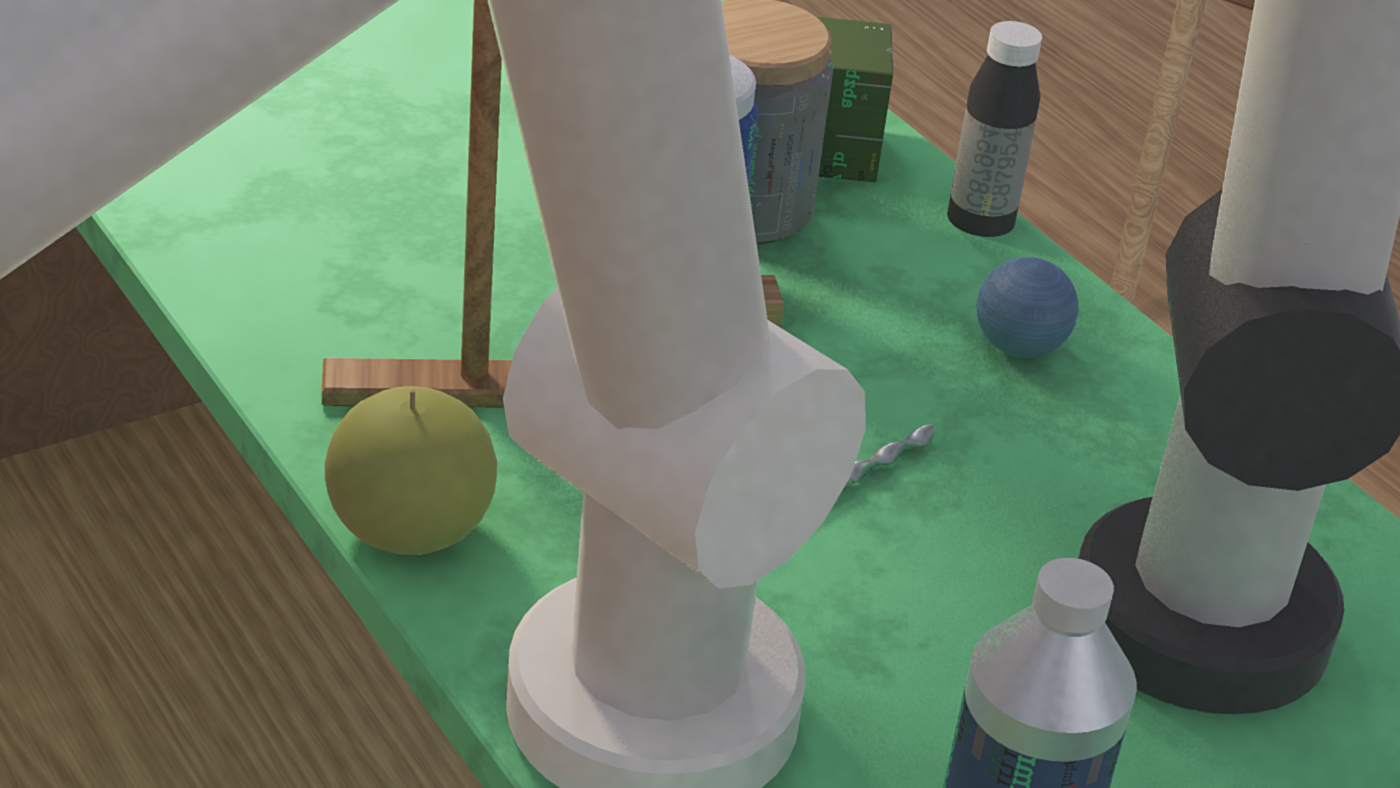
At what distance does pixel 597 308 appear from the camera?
886mm

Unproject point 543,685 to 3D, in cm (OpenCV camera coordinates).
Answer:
(-6.9, 12.9, 104.8)

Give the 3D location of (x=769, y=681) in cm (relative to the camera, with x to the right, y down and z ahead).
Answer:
(3.1, 12.9, 106.3)

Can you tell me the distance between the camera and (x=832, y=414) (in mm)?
961

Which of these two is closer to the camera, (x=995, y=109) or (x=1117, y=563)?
(x=1117, y=563)

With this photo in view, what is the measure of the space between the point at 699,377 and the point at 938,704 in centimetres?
27.5

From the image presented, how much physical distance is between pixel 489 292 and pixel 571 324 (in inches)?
12.60

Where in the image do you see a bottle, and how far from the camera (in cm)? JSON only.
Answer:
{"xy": [997, 133], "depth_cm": 139.3}

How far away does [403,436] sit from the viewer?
3.663ft

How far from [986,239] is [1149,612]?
371 mm

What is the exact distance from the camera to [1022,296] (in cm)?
130.2

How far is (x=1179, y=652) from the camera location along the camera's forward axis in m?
1.104

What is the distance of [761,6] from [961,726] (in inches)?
21.56

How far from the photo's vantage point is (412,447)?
1.114m

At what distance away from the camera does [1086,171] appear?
2.910 metres

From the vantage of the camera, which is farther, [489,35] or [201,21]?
[489,35]

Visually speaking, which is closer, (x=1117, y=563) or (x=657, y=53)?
(x=657, y=53)

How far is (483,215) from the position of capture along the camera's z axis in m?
1.193
